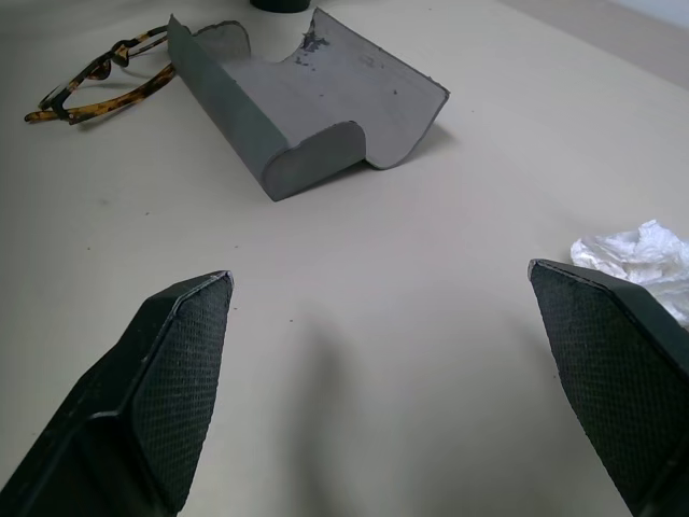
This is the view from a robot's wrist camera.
Pixel (29, 136) is how far from the camera (meters)?

Approximately 0.222 m.

Find which of pixel (477, 501) and pixel (190, 92) lies farther from the camera.

Pixel (190, 92).

How far back from the lens is pixel (162, 39) (meters)?

Approximately 0.311 m.

Estimate how far from the lens pixel (80, 123) is. Measure in meters.

Approximately 0.235 m.

